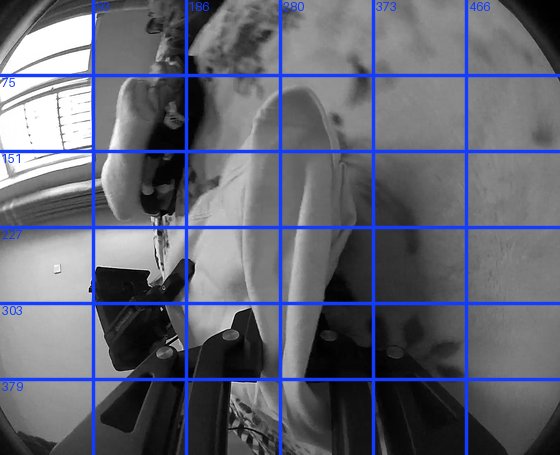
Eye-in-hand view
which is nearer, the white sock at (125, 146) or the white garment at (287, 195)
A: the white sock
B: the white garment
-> B: the white garment
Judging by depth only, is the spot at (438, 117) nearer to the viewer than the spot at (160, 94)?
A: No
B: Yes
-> B: Yes
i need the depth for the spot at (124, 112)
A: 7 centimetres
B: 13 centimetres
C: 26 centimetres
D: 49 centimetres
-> C: 26 centimetres
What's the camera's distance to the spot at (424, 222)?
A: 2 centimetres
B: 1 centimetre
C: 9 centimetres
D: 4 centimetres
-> C: 9 centimetres
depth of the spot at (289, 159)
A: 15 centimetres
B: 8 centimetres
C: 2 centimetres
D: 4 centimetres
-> B: 8 centimetres
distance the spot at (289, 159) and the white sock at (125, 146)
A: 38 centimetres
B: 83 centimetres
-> A: 38 centimetres
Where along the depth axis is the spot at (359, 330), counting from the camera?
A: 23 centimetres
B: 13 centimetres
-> B: 13 centimetres
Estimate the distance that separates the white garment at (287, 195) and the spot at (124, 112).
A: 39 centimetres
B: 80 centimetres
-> A: 39 centimetres
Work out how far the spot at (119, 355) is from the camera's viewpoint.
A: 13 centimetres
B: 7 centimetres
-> A: 13 centimetres
